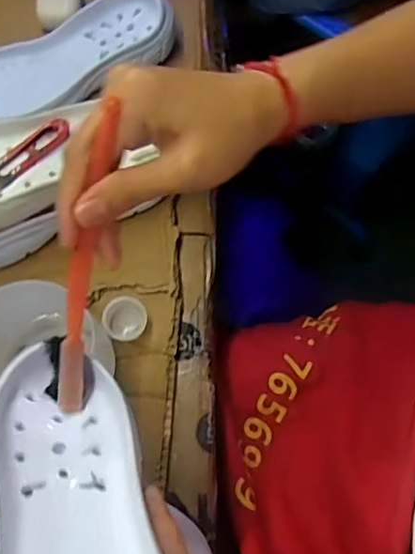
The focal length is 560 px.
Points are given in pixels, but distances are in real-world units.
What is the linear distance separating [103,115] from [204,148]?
0.048 m

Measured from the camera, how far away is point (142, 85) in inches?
10.03

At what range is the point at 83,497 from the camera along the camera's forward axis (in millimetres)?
266

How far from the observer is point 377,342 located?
49.4 centimetres

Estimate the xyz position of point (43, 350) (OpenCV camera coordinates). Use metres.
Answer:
(-0.095, 0.043, 0.314)

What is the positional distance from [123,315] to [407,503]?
254mm

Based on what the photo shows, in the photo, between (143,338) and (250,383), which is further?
(250,383)

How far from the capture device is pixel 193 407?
1.453 ft

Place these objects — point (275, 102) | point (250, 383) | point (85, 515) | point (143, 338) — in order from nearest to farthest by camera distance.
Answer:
point (85, 515) → point (275, 102) → point (143, 338) → point (250, 383)

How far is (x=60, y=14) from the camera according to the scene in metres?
0.582

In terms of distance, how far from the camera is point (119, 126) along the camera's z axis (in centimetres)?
25.8

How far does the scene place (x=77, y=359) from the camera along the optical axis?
30.4cm

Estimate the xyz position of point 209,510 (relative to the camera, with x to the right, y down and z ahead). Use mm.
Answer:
(1, 181, 420)

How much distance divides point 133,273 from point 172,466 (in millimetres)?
162

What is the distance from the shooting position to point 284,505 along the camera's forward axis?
1.456ft

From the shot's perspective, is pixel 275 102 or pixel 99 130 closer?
pixel 99 130

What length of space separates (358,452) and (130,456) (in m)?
0.218

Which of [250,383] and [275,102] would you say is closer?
[275,102]

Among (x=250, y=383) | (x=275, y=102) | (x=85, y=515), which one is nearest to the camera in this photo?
(x=85, y=515)

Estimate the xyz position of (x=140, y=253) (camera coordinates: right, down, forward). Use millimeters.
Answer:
(-59, -18, 477)

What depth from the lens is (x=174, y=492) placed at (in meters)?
0.421

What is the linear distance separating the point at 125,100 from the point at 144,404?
0.833ft

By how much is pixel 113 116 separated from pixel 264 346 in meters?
0.317
